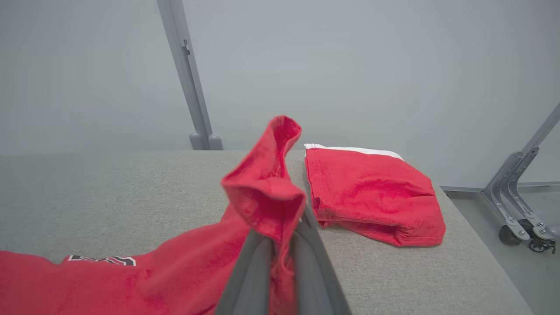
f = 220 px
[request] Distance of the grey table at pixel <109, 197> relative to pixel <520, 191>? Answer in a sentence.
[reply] The distance separating pixel <520, 191> and the grey table at pixel <109, 197> is roughly 114.5 cm.
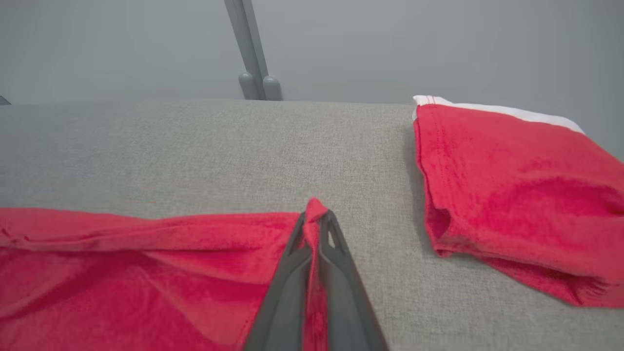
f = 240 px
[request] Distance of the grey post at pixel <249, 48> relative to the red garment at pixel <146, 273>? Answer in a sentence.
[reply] The distance separating the red garment at pixel <146, 273> and the grey post at pixel <249, 48> is roughly 52.6 cm.
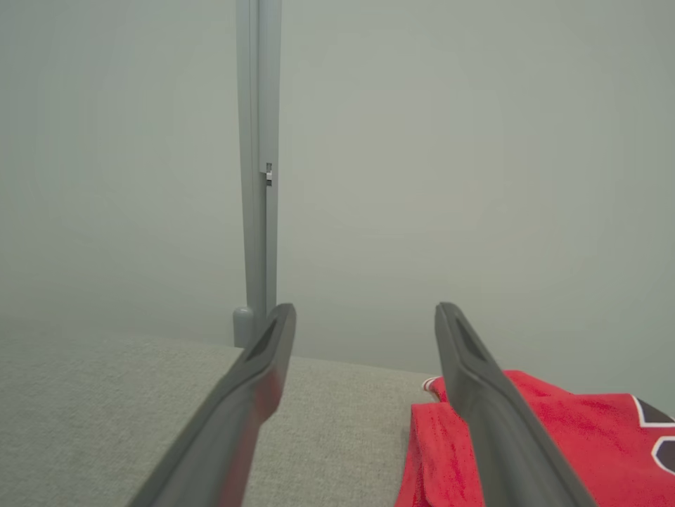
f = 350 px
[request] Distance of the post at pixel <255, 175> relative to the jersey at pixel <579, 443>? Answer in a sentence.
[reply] The distance separating the jersey at pixel <579, 443> and the post at pixel <255, 175> is roughly 51.8 cm.
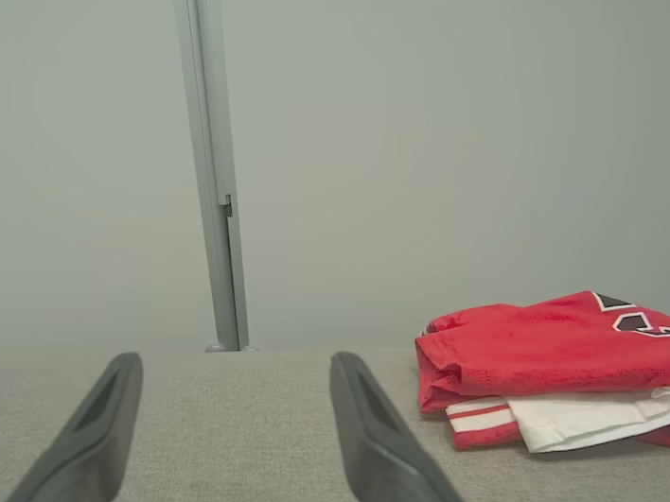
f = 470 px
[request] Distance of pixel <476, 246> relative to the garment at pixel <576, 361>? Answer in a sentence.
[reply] The distance separating the garment at pixel <576, 361> and pixel <476, 246> is roughly 41.8 cm.
